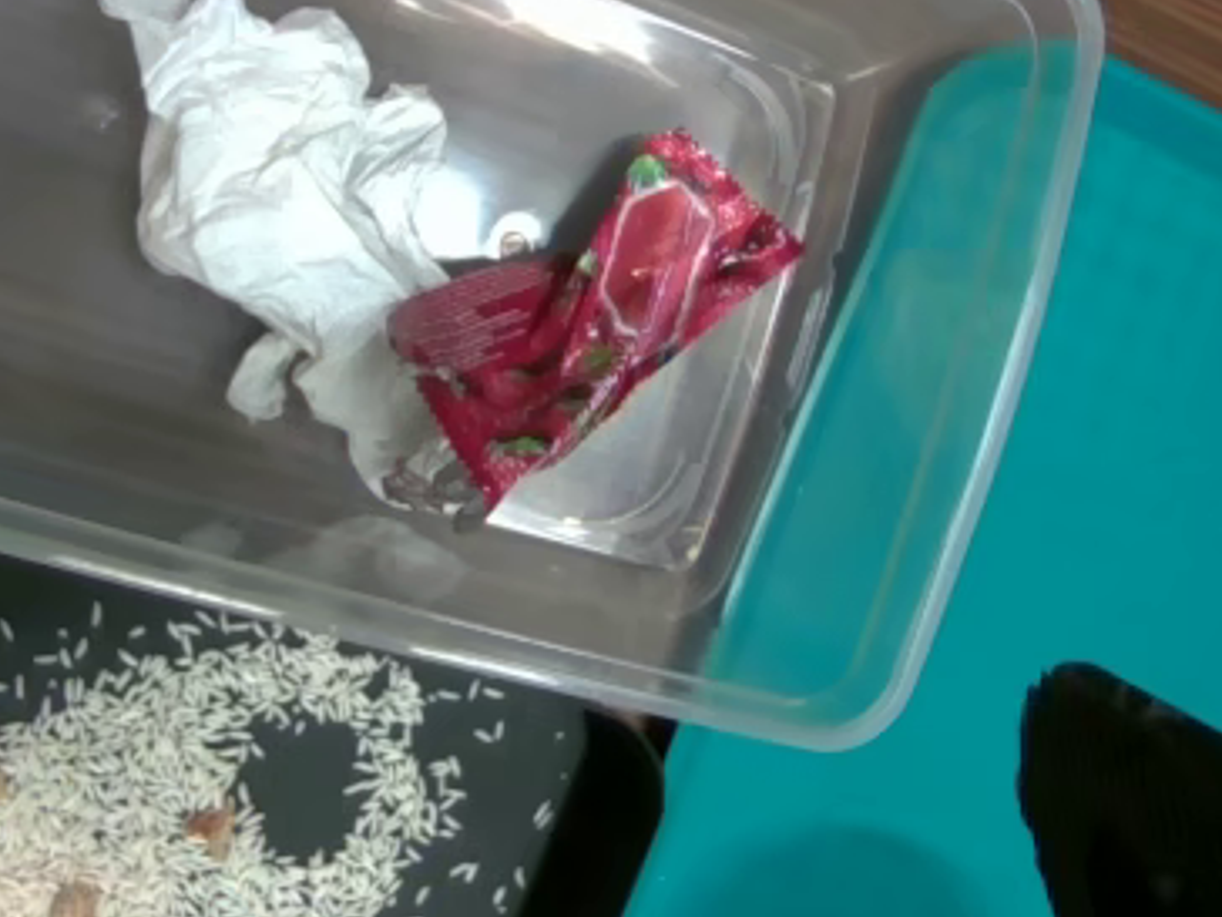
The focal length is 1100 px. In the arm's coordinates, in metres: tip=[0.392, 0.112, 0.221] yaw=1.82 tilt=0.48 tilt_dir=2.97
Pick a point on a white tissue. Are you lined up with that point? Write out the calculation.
White tissue: pixel (283, 166)
Spot straight below the gripper: (345, 428)
Gap right in the picture ≈ -0.016 m
Gap up in the picture ≈ 0.067 m
Picture right, in the arm's axes = (cos(yaw), sin(yaw)) = (cos(1.82), sin(1.82)) = (-0.247, 0.969)
Picture up, in the arm's axes = (-sin(yaw), cos(yaw)) = (-0.969, -0.247)
Move = gap right · picture right + gap up · picture up = -0.016 · (-0.247, 0.969) + 0.067 · (-0.969, -0.247) = (-0.061, -0.032) m
Goal = tip + move = (0.392, 0.112) + (-0.061, -0.032) = (0.331, 0.080) m
Distance to move = √((-0.061)² + (-0.032)²) = 0.069 m
Lined up (within 0.02 m)? 0.069 ≥ 0.02, so no
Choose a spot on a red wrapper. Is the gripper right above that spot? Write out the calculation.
Red wrapper: pixel (545, 334)
Spot straight below the gripper: (345, 428)
Gap right in the picture ≈ 0.053 m
Gap up in the picture ≈ 0.026 m
Picture right, in the arm's axes = (cos(yaw), sin(yaw)) = (cos(1.82), sin(1.82)) = (-0.247, 0.969)
Picture up, in the arm's axes = (-sin(yaw), cos(yaw)) = (-0.969, -0.247)
Move = gap right · picture right + gap up · picture up = 0.053 · (-0.247, 0.969) + 0.026 · (-0.969, -0.247) = (-0.038, 0.045) m
Goal = tip + move = (0.392, 0.112) + (-0.038, 0.045) = (0.354, 0.157) m
Distance to move = √((-0.038)² + 0.045²) = 0.059 m
Lined up (within 0.02 m)? 0.059 ≥ 0.02, so no
